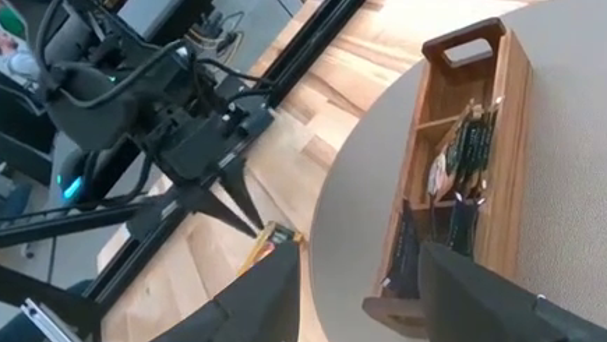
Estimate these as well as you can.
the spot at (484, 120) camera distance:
30.1 cm
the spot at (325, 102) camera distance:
58.7 cm
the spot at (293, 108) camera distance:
63.9 cm
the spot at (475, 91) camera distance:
40.2 cm
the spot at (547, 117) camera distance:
34.8 cm
